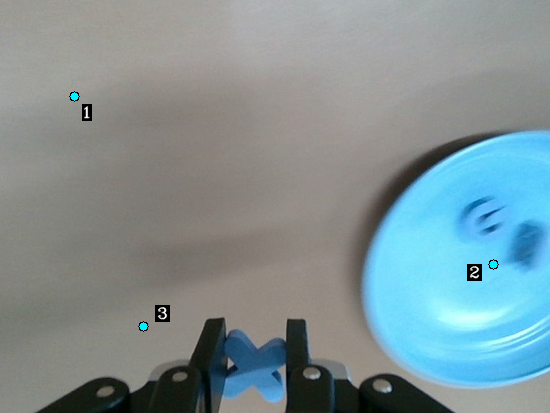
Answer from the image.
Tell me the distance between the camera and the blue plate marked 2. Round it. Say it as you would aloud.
Thirty centimetres.
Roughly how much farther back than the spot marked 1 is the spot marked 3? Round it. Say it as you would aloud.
Six centimetres.
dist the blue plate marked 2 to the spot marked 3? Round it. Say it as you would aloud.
Twenty-six centimetres.
